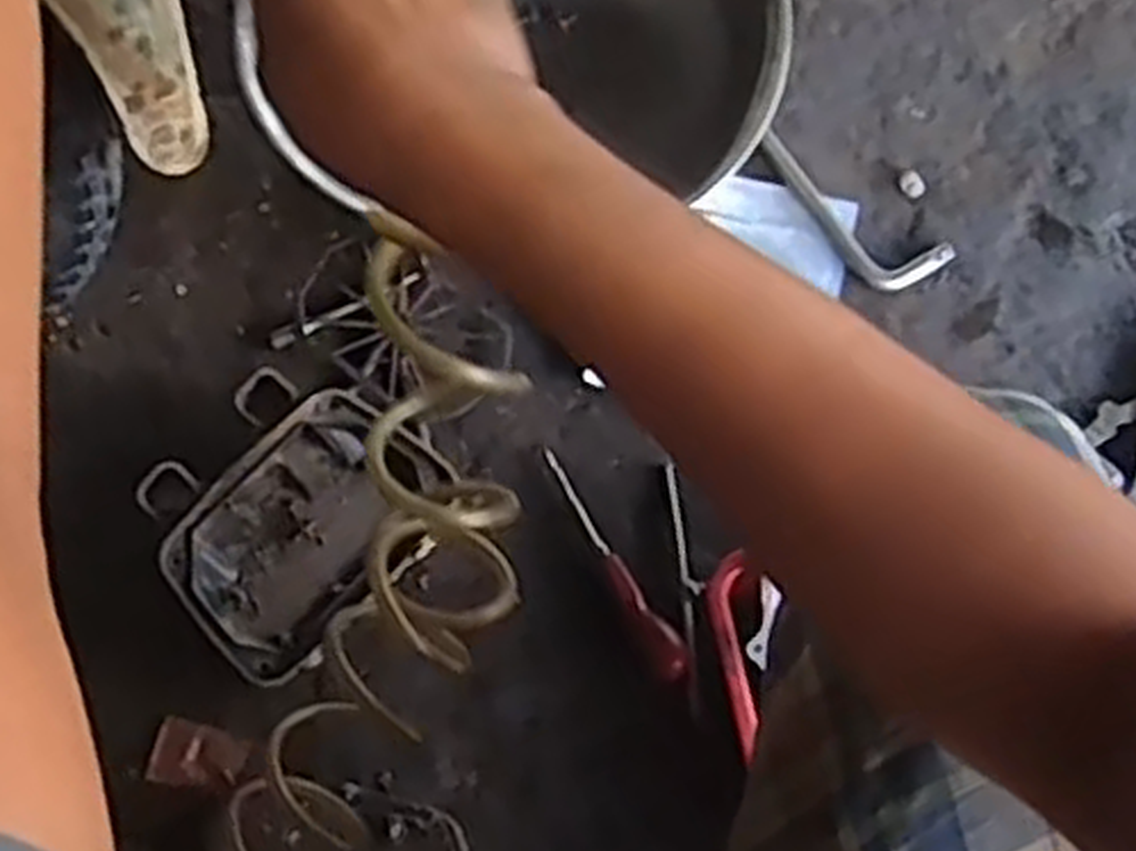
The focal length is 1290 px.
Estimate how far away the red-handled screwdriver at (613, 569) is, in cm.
85.6
